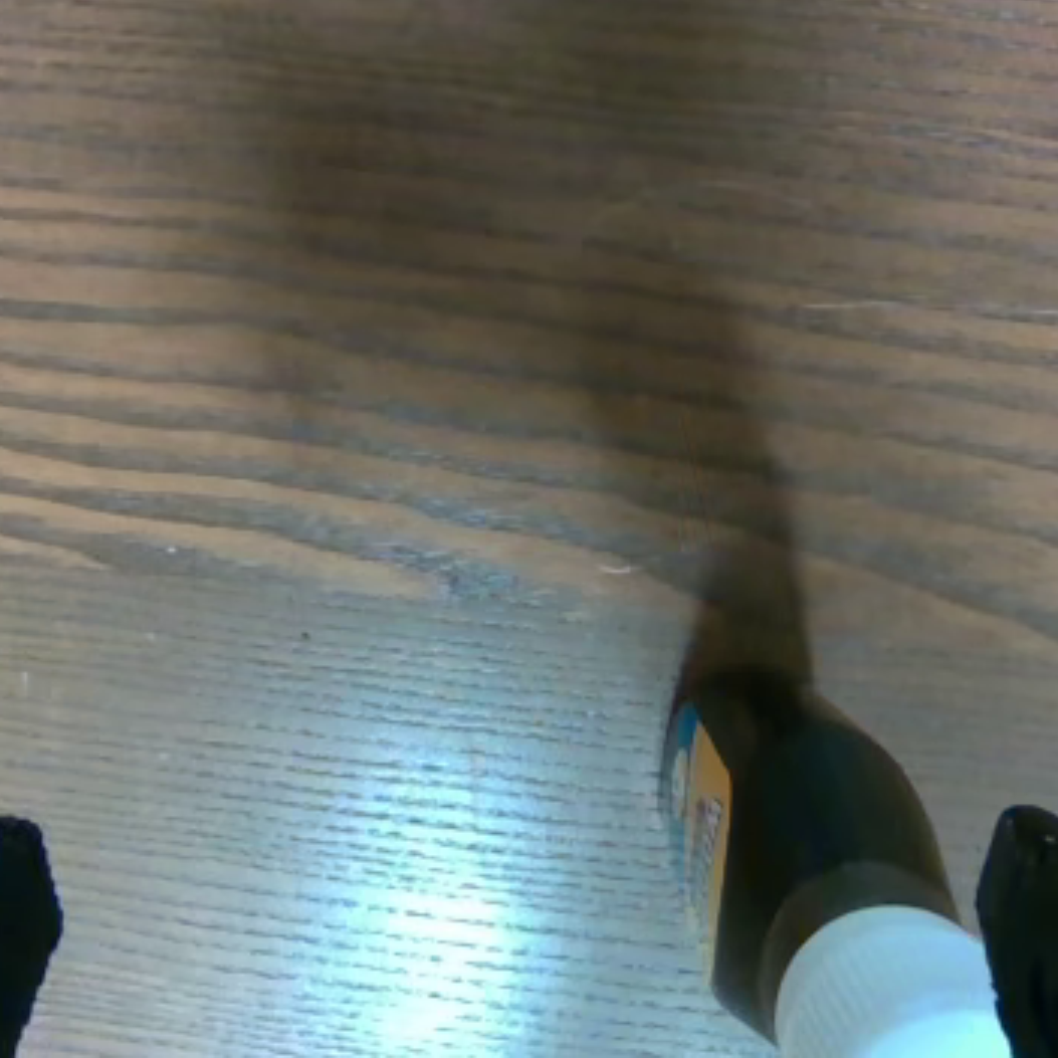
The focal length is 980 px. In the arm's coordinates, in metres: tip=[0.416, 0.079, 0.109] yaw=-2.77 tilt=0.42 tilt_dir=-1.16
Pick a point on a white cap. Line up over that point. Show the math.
White cap: pixel (884, 987)
Going straight down, the gripper lands at: (499, 649)
Gap right in the picture ~ 0.043 m
Gap up in the picture ~ -0.017 m
Picture right, in the arm's axes = (cos(yaw), sin(yaw)) = (cos(-2.77), sin(-2.77)) = (-0.932, -0.363)
Picture up, in the arm's axes = (-sin(yaw), cos(yaw)) = (0.363, -0.932)
Move = gap right * picture right + gap up * picture up = 0.043 * (-0.932, -0.363) + (-0.017) * (0.363, -0.932) = (-0.046, 0.000) m
New position = tip + move = (0.416, 0.079) + (-0.046, 0.000) = (0.370, 0.079) m
Distance to move = sqrt((-0.046)**2 + 0.000**2) = 0.046 m
Lined up before moving (within 0.02 m)? 0.046 >= 0.02, so no
